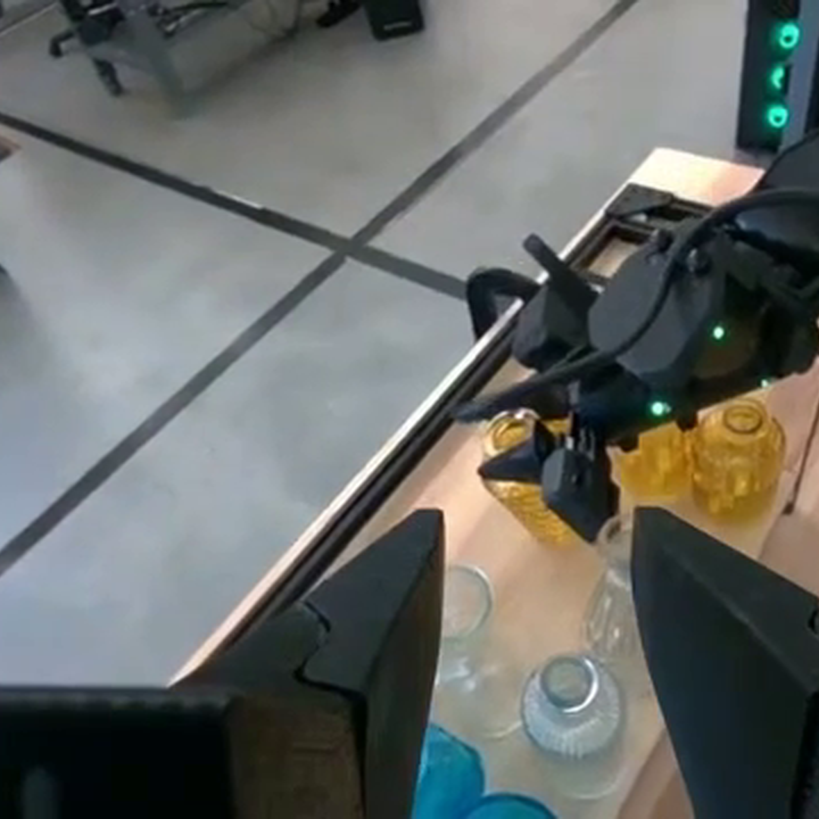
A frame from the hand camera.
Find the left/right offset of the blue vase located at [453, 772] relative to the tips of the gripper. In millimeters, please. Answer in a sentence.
The sideways correction needed to align the end effector with the blue vase located at [453, 772] is 25mm to the left.
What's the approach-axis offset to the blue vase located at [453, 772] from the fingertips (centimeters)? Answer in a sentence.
Projected onto the approach axis, the distance from the fingertips to the blue vase located at [453, 772] comes to 20.2cm.
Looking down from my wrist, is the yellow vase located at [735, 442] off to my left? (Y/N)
N.
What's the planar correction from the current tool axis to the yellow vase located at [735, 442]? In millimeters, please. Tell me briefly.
The gripper should go 159mm to the right and 129mm down.
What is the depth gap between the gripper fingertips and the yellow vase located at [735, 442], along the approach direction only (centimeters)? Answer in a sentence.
Along the tool axis, the yellow vase located at [735, 442] sits beyond the tool tip by 35.9cm.
